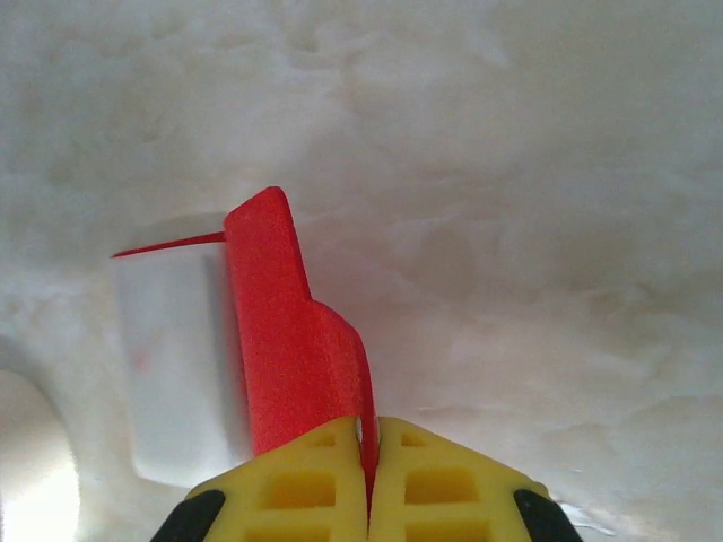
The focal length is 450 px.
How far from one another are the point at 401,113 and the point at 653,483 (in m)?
0.14

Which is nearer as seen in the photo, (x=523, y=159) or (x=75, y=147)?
(x=523, y=159)

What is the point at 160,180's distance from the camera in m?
0.20

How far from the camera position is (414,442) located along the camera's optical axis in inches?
3.13

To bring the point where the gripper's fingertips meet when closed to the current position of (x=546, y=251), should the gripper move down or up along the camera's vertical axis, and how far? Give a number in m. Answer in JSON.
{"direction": "up", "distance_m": 0.043}

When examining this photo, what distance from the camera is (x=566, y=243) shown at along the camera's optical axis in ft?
0.44

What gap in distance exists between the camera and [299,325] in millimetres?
140

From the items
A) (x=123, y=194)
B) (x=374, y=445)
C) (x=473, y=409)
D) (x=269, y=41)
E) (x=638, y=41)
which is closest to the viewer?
(x=374, y=445)

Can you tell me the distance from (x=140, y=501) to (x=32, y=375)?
0.331 feet

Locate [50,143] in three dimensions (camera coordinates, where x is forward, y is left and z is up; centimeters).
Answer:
(23.1, 16.4, 6.9)

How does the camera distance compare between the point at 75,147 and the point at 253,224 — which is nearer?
the point at 253,224

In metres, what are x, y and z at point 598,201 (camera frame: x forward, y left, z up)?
(0.129, -0.069, 0.022)

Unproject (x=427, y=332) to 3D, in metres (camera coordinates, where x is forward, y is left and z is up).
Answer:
(0.153, -0.023, -0.020)

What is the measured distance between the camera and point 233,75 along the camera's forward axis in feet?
0.59

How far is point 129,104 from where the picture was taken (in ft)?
0.67

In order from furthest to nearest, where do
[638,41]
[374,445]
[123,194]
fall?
1. [123,194]
2. [638,41]
3. [374,445]

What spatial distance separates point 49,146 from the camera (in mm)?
232

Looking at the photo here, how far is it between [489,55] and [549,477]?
0.442 ft

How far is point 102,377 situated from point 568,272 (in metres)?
0.22

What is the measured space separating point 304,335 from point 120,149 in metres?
0.14

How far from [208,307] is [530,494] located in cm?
14.1

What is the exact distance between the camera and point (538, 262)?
0.450ft

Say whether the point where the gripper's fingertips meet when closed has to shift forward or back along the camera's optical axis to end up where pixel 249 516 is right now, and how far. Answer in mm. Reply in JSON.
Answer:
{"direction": "back", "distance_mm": 36}

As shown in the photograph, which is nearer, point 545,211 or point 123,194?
point 545,211

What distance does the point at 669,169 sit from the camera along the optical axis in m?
0.12

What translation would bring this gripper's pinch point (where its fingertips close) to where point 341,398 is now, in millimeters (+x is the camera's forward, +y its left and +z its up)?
(34, 6, 0)

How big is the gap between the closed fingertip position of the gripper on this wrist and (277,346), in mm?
64
